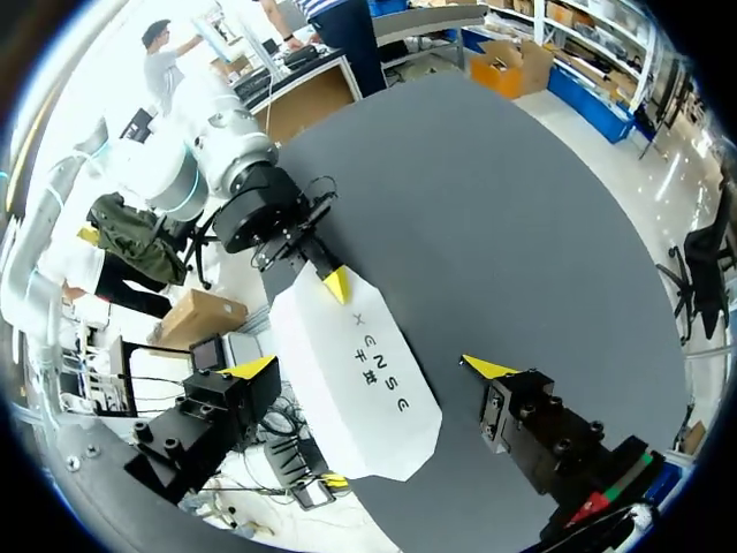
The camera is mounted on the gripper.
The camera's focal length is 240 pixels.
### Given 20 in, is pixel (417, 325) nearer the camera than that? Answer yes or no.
Yes.

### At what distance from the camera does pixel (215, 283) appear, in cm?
152.9

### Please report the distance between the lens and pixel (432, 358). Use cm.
31.6

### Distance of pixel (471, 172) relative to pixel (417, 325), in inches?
11.3

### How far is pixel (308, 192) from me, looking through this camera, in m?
0.468

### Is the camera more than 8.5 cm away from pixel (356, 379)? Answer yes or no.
Yes.

